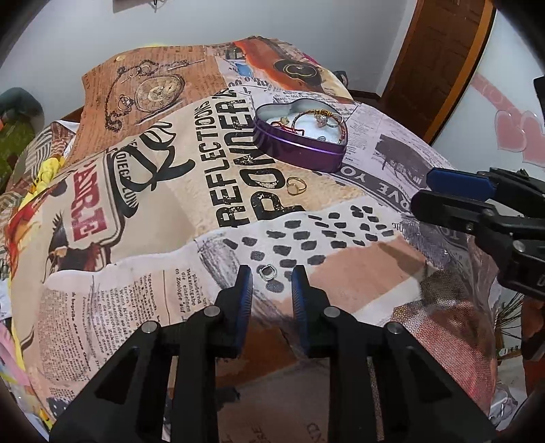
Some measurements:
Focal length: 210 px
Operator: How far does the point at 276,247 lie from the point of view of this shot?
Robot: The depth is 13.7 cm.
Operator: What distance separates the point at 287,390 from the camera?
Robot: Maybe 7.8 cm.
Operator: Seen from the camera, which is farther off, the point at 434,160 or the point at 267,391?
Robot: The more distant is the point at 434,160.
